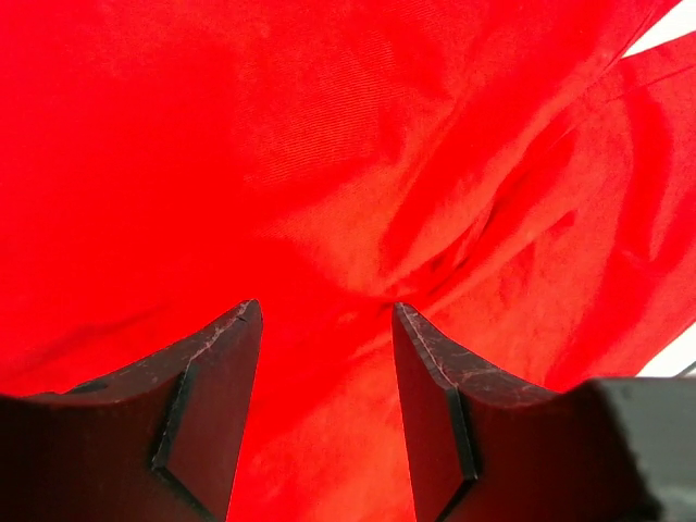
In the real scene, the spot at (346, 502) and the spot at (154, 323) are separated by 16.5 cm, point to point.
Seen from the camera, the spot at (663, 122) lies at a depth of 26.5 cm.
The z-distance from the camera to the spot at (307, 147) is 19.9 cm.
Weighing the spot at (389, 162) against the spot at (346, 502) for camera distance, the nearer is the spot at (389, 162).
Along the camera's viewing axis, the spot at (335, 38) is 19.2 cm out.
